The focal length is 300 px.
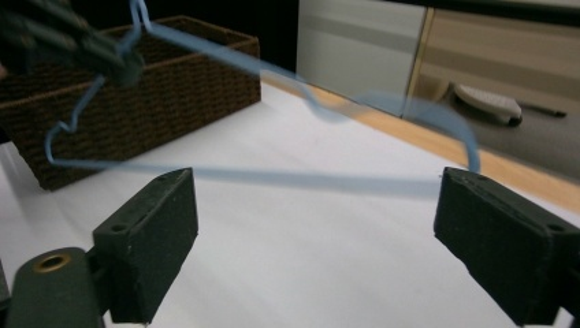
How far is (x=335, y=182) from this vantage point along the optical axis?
1.310 feet

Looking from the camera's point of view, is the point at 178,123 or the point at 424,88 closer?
the point at 178,123

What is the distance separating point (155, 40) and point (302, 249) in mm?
561

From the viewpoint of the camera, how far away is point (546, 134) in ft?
4.983

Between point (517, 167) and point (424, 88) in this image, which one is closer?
point (517, 167)

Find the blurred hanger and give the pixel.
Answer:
(274, 179)

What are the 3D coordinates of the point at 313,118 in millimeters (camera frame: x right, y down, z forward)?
(44, -82, 536)

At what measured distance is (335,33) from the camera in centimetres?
154.9

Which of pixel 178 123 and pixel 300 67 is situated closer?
pixel 178 123

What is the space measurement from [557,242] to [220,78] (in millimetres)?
496

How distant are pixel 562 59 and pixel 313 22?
42.30 inches

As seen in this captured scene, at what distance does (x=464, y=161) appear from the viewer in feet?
1.493

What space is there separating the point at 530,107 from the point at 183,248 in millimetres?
2197

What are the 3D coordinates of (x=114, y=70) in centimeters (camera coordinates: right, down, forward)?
(-13.2, -7.1, 22.3)

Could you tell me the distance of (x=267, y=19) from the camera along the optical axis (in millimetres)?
1423

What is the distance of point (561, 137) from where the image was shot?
1.494 metres

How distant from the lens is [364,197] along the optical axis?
1.236 ft

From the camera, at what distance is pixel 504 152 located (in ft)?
4.592
